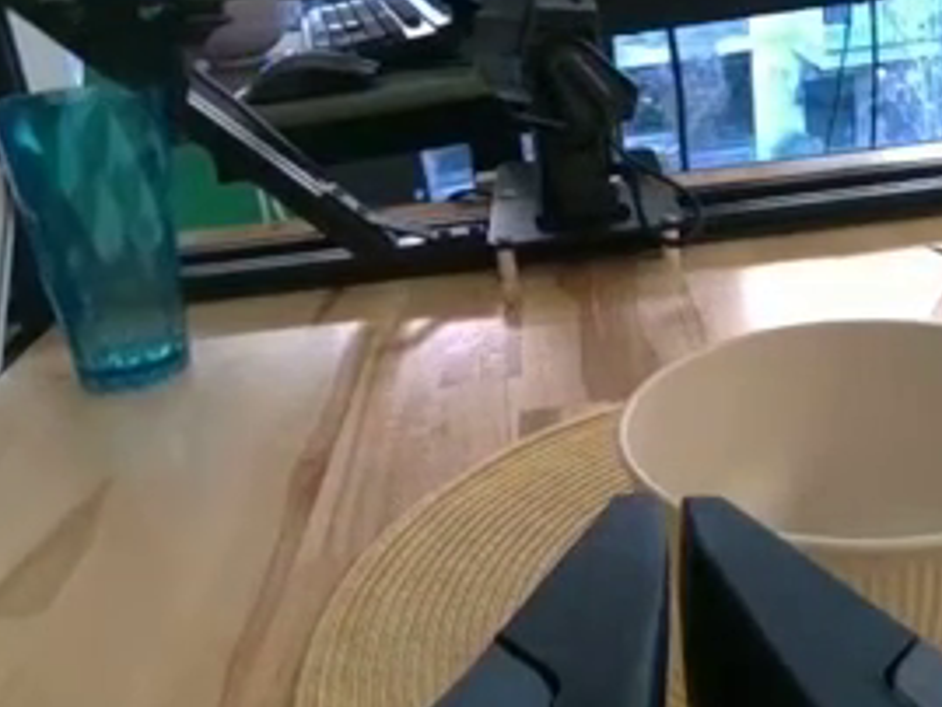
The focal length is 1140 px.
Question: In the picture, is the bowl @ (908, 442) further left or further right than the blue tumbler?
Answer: Right.

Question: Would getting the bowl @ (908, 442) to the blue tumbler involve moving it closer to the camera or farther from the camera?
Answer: Farther.

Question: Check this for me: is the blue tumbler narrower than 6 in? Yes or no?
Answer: Yes.

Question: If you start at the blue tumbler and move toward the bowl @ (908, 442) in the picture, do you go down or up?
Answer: Down.

